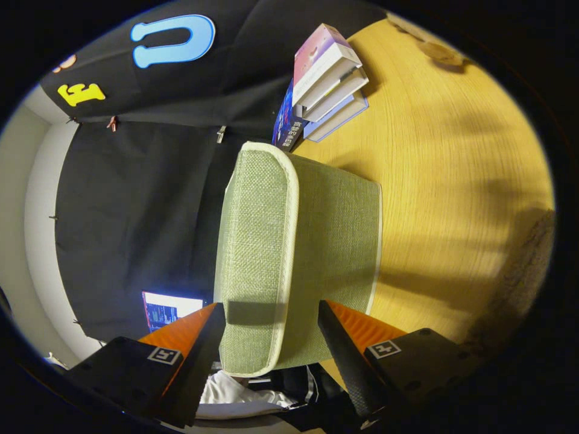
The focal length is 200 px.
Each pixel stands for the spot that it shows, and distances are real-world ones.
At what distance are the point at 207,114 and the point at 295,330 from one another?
42.99 inches

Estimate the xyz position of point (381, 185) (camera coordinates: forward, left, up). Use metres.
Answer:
(0.224, -0.114, 0.045)

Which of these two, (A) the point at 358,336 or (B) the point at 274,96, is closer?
(A) the point at 358,336

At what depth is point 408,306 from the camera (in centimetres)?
15.6

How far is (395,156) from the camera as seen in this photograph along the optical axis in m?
0.202

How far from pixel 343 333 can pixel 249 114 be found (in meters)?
1.051

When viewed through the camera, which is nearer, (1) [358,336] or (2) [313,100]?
(1) [358,336]

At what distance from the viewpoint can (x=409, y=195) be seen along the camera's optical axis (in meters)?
0.183

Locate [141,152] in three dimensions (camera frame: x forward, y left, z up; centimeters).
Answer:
(82.5, 81.2, 42.8)

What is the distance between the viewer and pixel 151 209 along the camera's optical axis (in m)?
0.865

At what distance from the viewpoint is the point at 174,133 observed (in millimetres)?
874

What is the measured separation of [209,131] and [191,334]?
3.668ft

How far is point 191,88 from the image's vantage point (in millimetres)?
642

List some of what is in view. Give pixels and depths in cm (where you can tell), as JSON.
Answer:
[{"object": "lit screen", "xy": [169, 308], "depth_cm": 80.9}, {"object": "storage box", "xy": [296, 254]}, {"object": "wooden tabletop", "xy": [453, 181]}]

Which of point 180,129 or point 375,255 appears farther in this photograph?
point 180,129

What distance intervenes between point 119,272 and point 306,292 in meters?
1.213

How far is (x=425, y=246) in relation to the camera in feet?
0.511

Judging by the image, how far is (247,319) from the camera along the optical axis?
0.138 m
